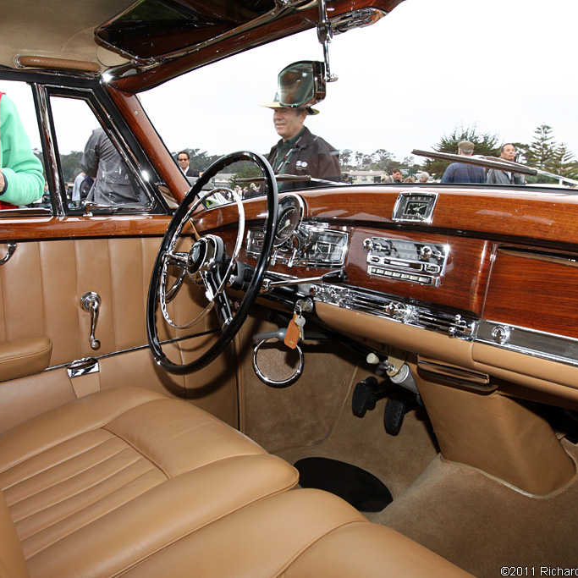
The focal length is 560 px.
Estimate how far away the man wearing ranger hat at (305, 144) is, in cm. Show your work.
Edges: (276, 94), (288, 190)
True span ≈ 34.1 cm
Span in the image = √((288 - 276)² + (190 - 94)²) = 97 px
Depth = focal length × true span / span in the image = 560 × 34.1 / 97 = 196.9 cm
